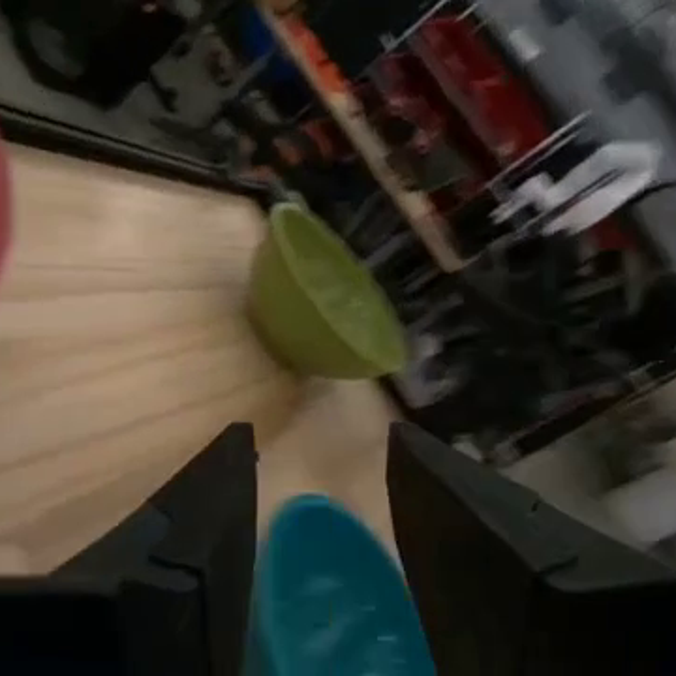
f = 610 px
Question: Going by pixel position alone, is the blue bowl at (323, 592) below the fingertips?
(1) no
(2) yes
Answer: (2)

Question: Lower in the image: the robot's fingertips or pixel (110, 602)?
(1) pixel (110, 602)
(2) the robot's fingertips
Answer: (1)

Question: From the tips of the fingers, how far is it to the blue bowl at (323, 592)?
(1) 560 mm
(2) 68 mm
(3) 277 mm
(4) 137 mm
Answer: (3)

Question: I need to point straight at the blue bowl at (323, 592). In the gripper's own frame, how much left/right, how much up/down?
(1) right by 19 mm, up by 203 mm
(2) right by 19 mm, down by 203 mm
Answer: (2)

